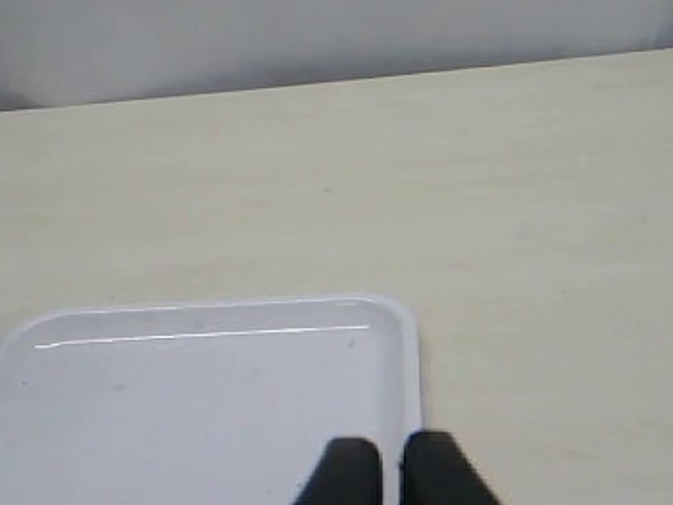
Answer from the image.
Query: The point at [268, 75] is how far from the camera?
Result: Maybe 71.9 cm.
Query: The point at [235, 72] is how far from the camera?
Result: Maybe 71.7 cm.
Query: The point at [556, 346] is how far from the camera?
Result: Maybe 42.1 cm.
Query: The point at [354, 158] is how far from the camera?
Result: Maybe 59.5 cm.
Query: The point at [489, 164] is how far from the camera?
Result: Maybe 57.2 cm.
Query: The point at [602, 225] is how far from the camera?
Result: Maybe 50.3 cm.
